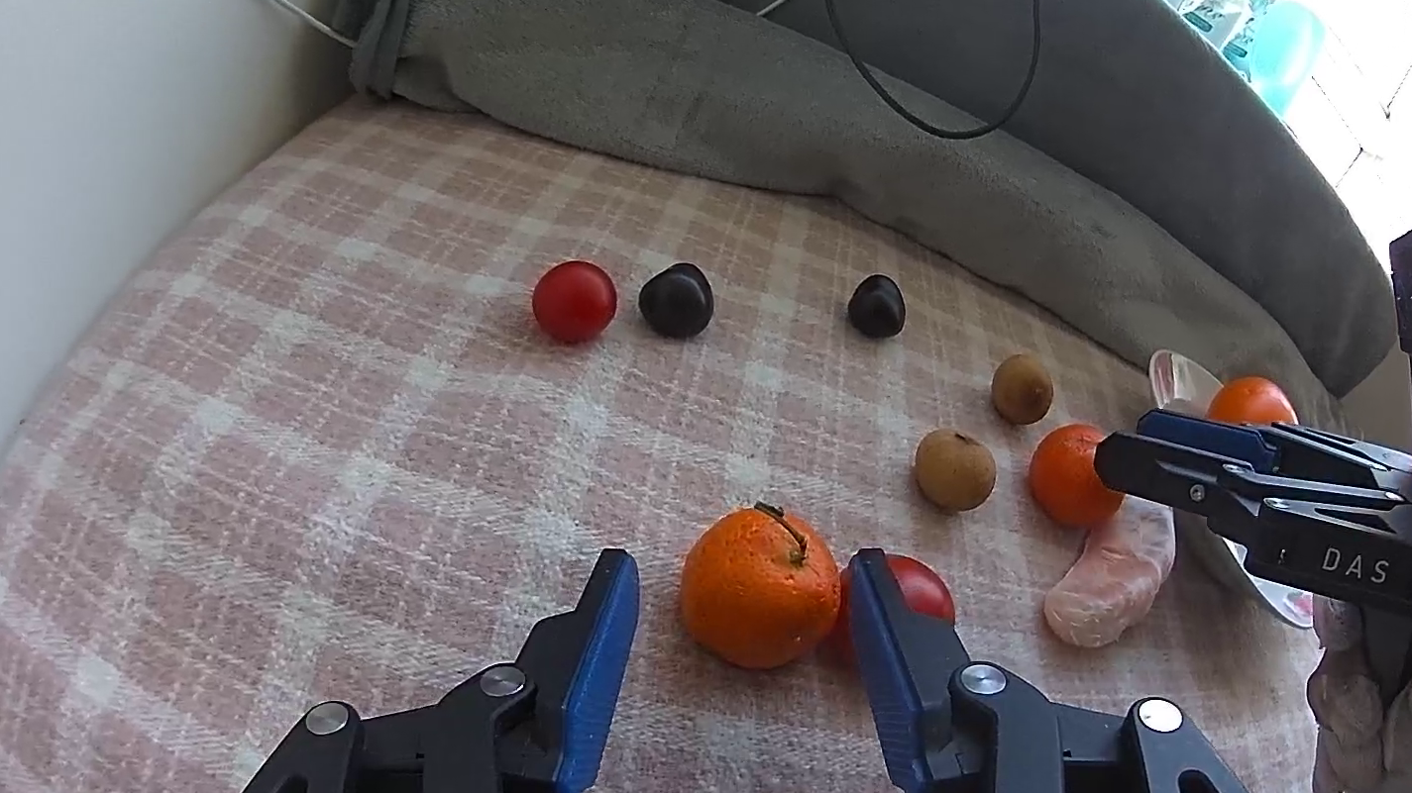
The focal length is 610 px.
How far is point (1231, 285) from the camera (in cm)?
32.7
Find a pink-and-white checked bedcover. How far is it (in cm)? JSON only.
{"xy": [317, 461], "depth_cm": 12.3}
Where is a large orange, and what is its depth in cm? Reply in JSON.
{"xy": [757, 591], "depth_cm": 12.2}
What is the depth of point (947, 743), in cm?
7.1
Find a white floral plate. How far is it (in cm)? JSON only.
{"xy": [1181, 386], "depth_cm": 29.1}
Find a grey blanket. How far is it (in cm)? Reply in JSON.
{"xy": [466, 15], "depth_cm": 20.3}
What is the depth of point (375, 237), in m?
0.18
